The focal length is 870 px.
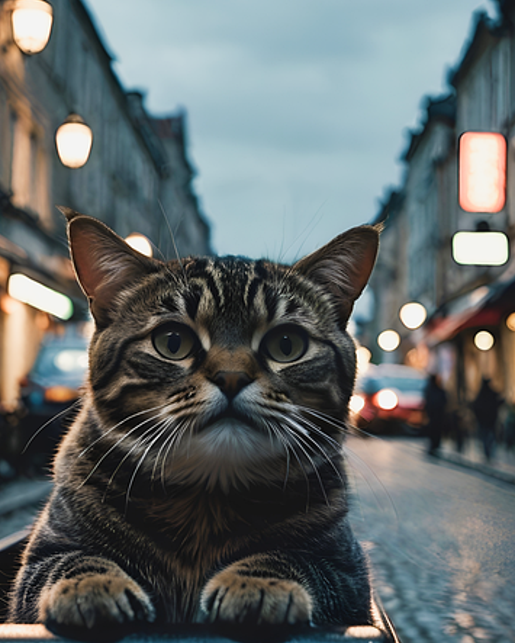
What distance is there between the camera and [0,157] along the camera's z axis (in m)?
18.9

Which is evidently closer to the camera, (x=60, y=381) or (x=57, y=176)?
(x=60, y=381)

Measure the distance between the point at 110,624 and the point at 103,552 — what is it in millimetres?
402

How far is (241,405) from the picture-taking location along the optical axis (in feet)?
4.98

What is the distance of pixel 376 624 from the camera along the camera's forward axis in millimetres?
1359

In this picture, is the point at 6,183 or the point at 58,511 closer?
the point at 58,511

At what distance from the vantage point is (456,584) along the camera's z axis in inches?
92.9

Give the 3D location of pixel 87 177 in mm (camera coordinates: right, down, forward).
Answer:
(-5683, -4800, 29160)

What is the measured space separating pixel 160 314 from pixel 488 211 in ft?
39.5

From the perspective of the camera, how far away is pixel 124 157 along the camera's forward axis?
35435 mm

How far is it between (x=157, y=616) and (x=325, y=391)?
56 centimetres

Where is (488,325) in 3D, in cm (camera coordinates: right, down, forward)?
(616, 12, 2342)

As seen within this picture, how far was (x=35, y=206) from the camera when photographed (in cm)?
2275

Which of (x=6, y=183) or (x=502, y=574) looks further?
(x=6, y=183)

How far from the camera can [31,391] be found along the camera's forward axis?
1330 cm

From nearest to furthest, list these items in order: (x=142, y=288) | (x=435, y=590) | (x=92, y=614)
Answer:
(x=92, y=614), (x=142, y=288), (x=435, y=590)

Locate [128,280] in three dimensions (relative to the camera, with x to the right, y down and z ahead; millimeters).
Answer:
(-275, -86, 1852)

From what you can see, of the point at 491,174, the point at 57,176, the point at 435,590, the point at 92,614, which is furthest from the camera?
the point at 57,176

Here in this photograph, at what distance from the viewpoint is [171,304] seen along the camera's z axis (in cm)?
174

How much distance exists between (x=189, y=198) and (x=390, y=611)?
6076 cm

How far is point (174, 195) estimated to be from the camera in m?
51.4

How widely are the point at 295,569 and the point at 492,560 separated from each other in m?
0.46

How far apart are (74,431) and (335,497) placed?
0.61 m
